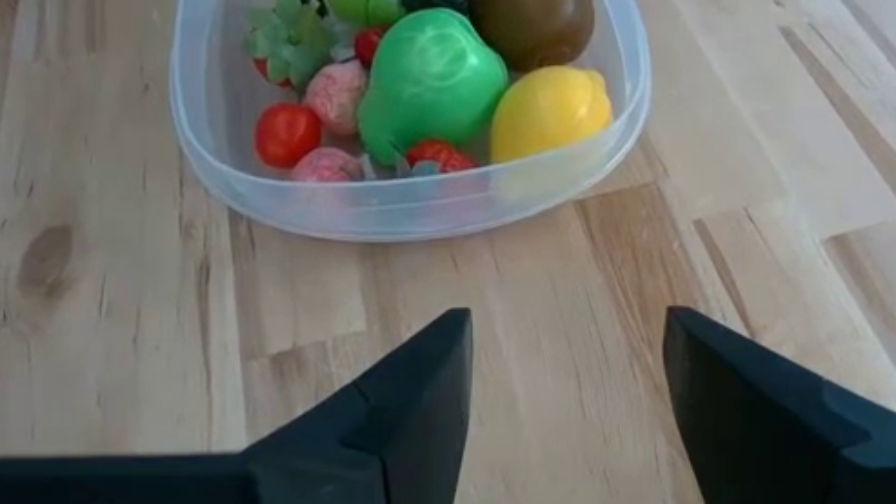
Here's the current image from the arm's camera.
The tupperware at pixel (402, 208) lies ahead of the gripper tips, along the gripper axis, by 9.7 centimetres.
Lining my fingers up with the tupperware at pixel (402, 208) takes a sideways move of 5.1 centimetres left.
